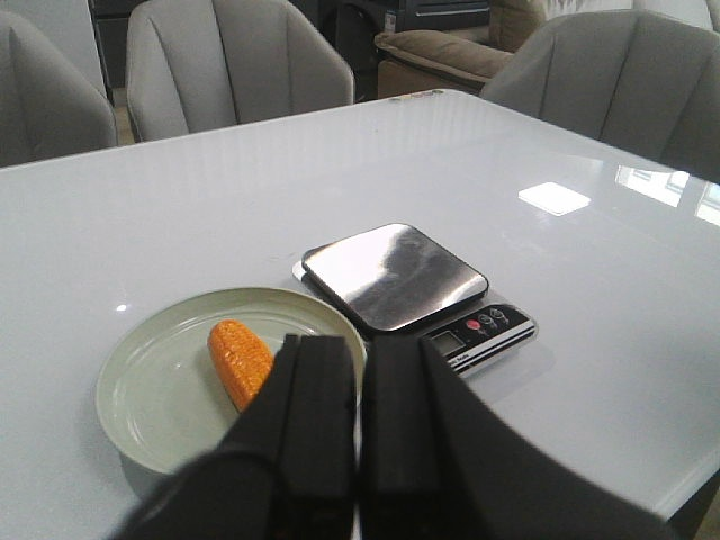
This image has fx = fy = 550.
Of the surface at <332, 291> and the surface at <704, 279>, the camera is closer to the surface at <332, 291>.
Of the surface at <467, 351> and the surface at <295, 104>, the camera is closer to the surface at <467, 351>.
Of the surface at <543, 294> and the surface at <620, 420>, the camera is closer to the surface at <620, 420>.
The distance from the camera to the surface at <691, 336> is 51 cm.
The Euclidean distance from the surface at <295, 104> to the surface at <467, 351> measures 93 cm.
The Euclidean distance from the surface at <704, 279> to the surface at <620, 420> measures 26 cm.
